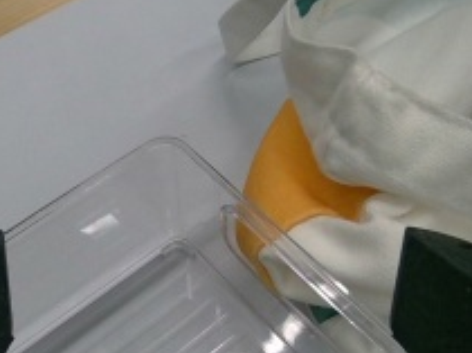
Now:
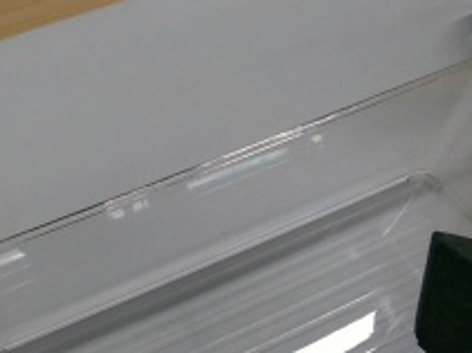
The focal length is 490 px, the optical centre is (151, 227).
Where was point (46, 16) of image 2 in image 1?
out of view
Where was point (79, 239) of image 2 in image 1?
out of view
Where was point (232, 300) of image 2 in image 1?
out of view
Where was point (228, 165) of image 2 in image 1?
out of view
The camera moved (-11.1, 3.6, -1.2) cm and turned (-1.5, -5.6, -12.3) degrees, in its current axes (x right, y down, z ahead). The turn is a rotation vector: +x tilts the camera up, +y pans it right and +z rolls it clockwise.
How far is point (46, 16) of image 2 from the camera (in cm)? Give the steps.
Same point in image 1: out of view, so can't triangulate
Depth ≈ 40.2 cm
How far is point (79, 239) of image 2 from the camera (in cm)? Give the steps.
Same point in image 1: out of view, so can't triangulate
Depth ≈ 26.0 cm
